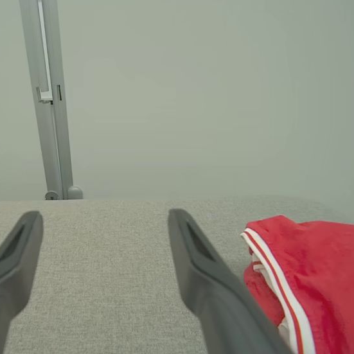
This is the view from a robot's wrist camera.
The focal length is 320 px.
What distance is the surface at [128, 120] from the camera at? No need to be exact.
76 cm
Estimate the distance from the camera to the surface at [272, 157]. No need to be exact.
86 cm
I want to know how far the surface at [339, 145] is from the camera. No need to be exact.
87 cm
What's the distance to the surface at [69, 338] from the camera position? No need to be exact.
26 cm
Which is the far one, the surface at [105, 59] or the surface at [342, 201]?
the surface at [342, 201]
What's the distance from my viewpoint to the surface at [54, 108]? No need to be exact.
71 cm
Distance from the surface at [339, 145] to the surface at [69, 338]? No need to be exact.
80 cm
